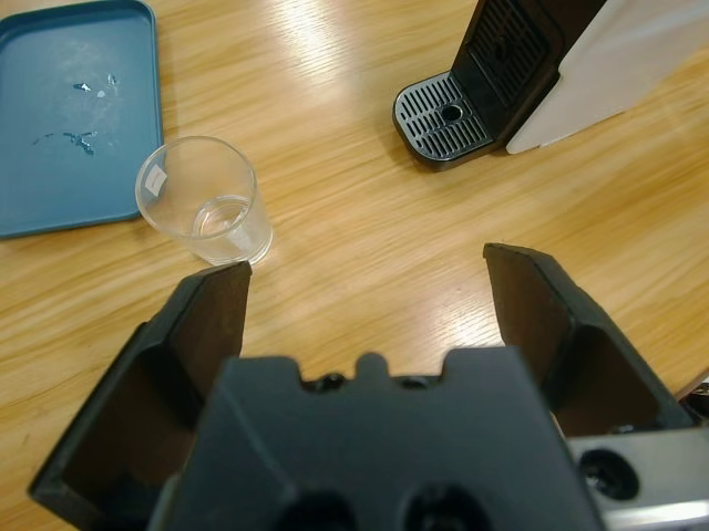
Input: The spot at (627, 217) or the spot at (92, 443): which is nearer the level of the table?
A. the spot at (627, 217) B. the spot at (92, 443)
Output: A. the spot at (627, 217)
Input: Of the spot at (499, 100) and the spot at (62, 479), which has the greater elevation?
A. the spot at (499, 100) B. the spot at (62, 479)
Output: B. the spot at (62, 479)
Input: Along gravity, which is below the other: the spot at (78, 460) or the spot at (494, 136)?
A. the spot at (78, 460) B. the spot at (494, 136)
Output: B. the spot at (494, 136)
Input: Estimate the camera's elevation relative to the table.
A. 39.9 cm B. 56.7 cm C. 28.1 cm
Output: C. 28.1 cm
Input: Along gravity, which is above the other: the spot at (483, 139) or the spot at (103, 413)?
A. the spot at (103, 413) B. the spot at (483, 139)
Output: A. the spot at (103, 413)
